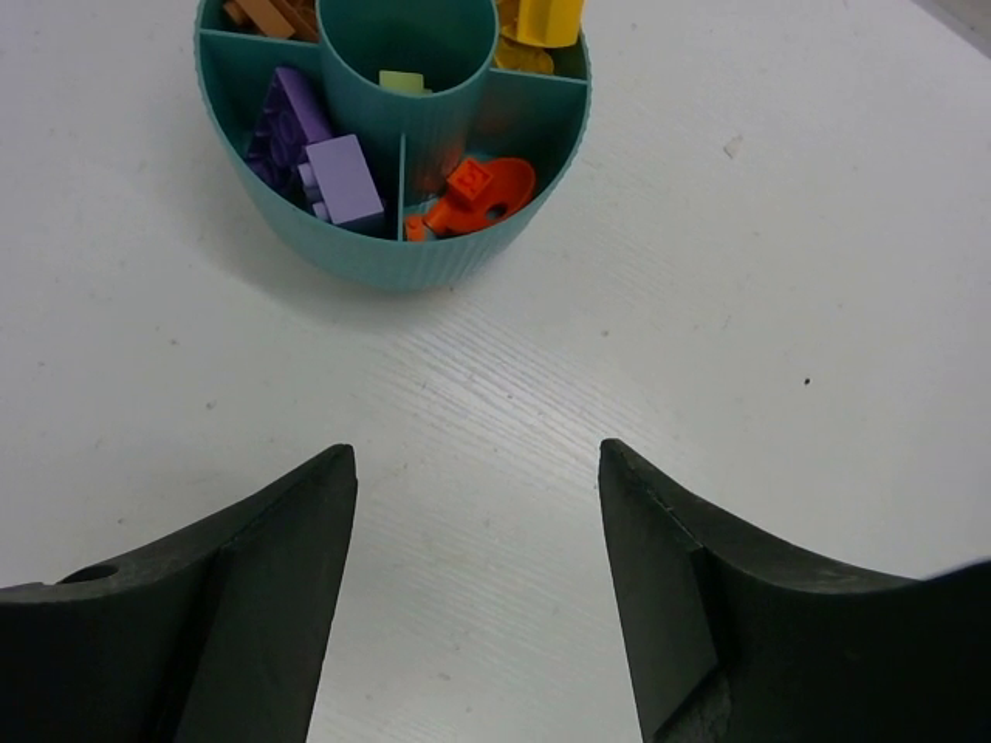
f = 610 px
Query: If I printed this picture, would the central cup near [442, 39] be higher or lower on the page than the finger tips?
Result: The central cup near [442, 39] is higher in the picture.
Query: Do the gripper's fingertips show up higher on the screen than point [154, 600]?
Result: Yes.
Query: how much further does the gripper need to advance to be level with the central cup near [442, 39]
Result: I'd say 7.3in.
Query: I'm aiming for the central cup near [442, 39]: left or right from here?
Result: Left, that's it.
